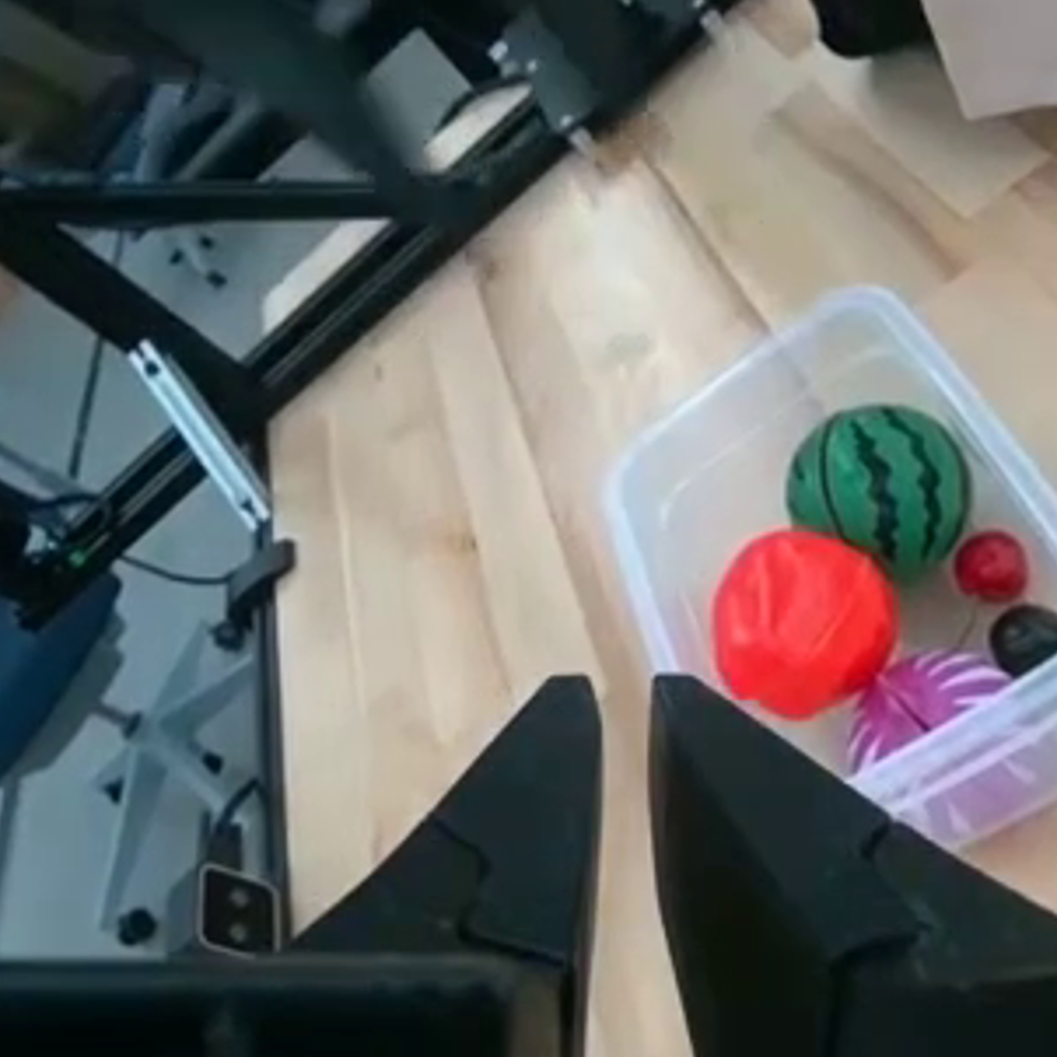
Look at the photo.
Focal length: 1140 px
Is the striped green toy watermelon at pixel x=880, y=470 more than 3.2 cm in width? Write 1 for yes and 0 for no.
1
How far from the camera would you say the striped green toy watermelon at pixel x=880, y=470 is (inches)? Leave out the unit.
14.4
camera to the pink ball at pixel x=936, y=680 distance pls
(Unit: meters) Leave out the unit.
0.336
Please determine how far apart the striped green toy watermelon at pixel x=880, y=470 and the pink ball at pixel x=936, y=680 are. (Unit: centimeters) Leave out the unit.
7.1
